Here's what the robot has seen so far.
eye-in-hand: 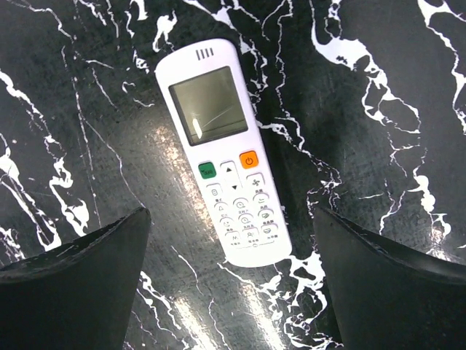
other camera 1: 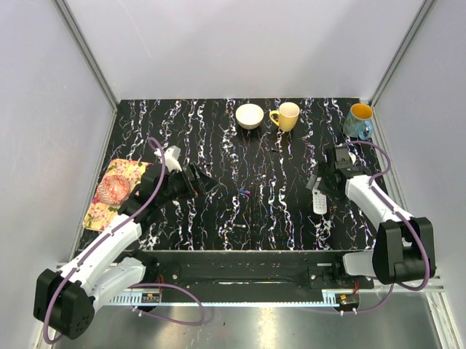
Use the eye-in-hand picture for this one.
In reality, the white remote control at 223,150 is 46 mm wide.
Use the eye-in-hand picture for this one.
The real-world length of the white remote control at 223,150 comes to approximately 145 mm.
